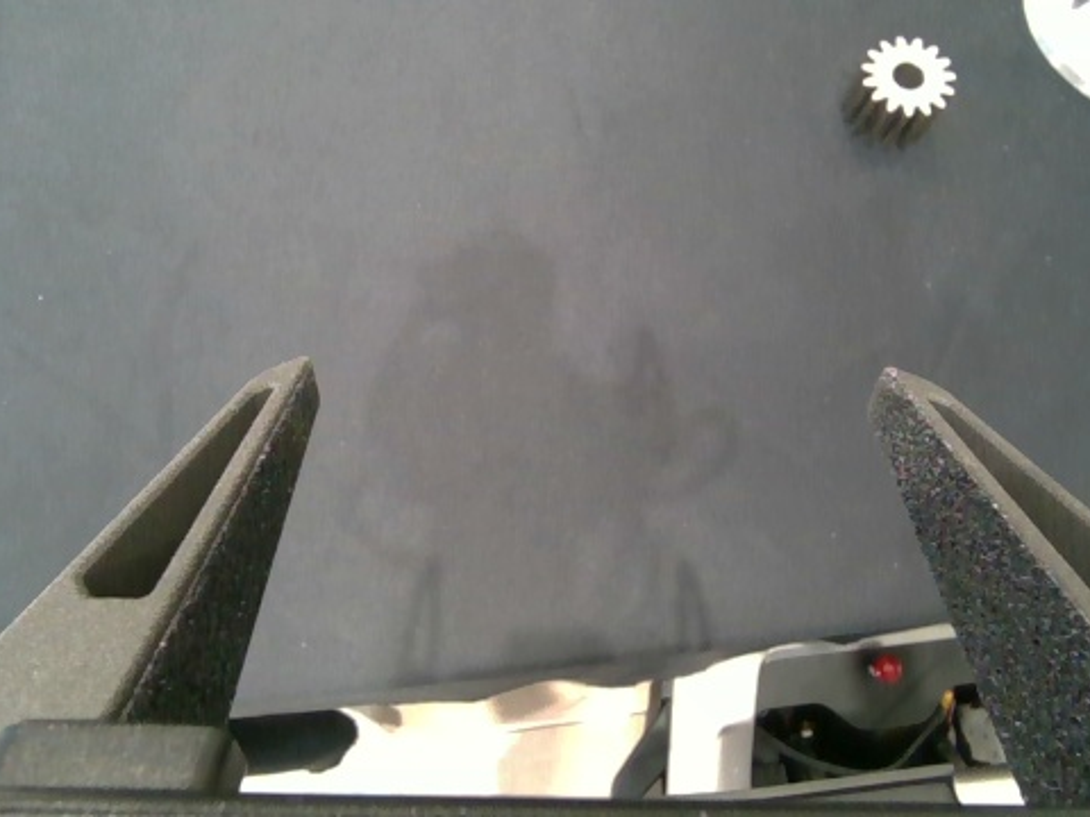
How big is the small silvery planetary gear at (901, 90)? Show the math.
Real span ≈ 4.0 cm
Edge pixels: (862, 71), (941, 110)
Apparent span = √((941 - 862)² + (110 - 71)²) = 88 px
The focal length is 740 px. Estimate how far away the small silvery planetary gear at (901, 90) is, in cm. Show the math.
Depth = focal length × real span / apparent span = 740 × 4.0 / 88 = 33.6 cm
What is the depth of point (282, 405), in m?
0.108
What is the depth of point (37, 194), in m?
0.351
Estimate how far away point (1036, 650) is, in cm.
8.3
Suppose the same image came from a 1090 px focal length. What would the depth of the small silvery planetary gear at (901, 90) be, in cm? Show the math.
Depth = focal length × real span / apparent span = 1090 × 4.0 / 88 = 49.5 cm
